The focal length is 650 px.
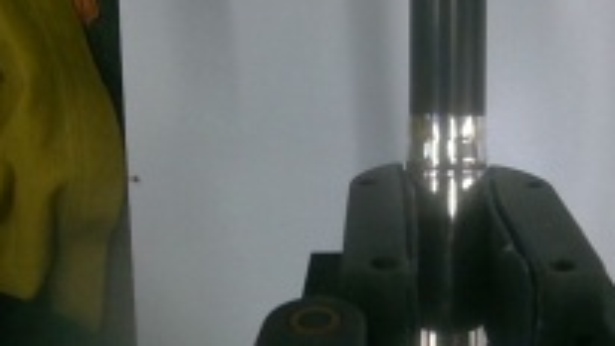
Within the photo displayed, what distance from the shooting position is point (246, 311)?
175 mm

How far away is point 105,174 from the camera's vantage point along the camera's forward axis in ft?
0.884

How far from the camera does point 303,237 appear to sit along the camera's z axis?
0.568ft

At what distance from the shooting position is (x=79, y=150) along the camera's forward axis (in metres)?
0.266

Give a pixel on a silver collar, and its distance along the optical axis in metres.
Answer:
(446, 141), 0.090 metres

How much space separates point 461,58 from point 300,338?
46 mm

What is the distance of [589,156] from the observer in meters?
0.157

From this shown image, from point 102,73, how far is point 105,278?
0.090 metres

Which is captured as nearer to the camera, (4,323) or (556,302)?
(556,302)

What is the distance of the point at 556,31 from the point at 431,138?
0.297 feet

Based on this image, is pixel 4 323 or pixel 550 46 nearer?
pixel 550 46

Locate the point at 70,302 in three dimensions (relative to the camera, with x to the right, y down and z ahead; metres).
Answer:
(-0.096, 0.053, 0.279)

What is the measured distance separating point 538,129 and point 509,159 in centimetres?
1.1

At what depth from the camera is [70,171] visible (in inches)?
10.36

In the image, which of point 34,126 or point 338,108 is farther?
point 34,126

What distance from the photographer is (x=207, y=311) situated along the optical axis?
17.8cm

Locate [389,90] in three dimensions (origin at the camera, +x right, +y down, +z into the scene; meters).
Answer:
(0.022, -0.022, 0.170)

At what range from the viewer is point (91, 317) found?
28.3 centimetres
